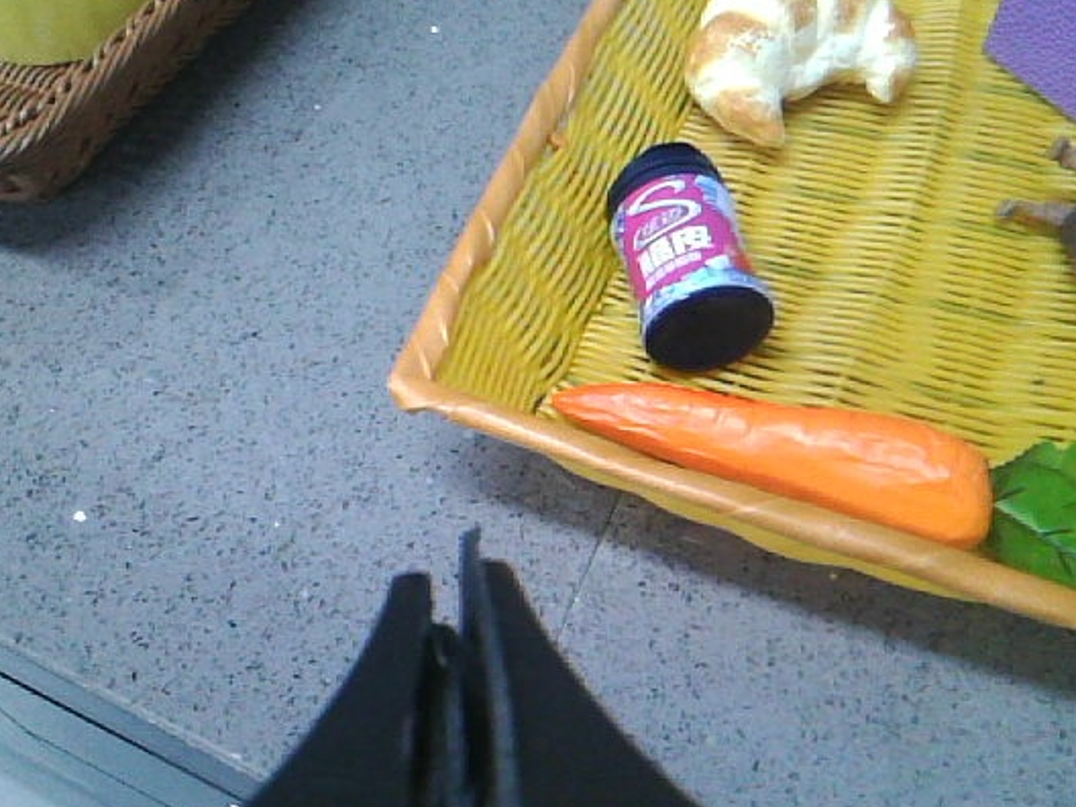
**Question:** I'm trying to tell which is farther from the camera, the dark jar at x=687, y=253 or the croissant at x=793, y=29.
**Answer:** The more distant is the croissant.

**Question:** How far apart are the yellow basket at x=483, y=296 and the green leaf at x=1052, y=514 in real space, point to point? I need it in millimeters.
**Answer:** Roughly 188 millimeters in a straight line.

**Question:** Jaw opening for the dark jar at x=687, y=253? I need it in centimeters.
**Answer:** Looks like 4.1 centimeters.

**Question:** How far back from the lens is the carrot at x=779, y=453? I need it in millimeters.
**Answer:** Roughly 325 millimeters from the viewpoint.

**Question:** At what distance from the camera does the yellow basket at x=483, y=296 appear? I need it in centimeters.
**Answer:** It's about 35.2 centimeters away.

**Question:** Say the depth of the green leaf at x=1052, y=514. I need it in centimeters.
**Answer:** Somewhere near 30.3 centimeters.

